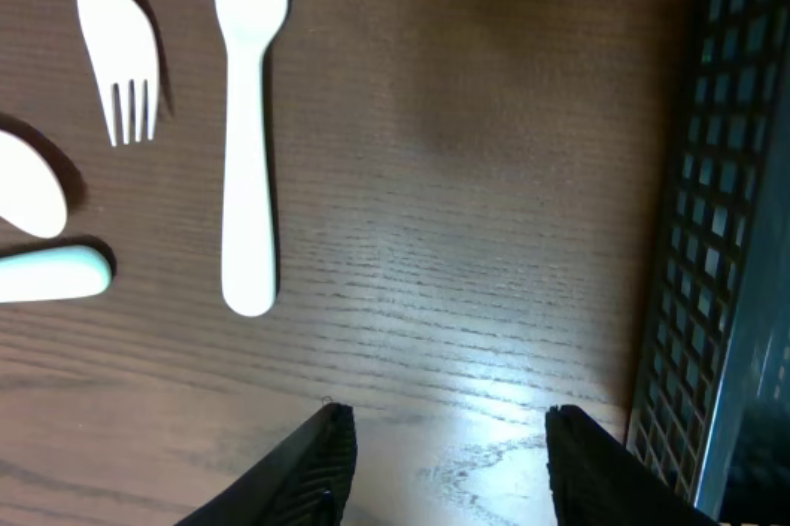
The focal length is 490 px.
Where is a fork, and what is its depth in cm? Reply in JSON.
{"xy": [121, 49], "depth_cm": 17.6}
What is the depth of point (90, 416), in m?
0.229
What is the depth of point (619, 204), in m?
0.190
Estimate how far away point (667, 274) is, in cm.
17.8
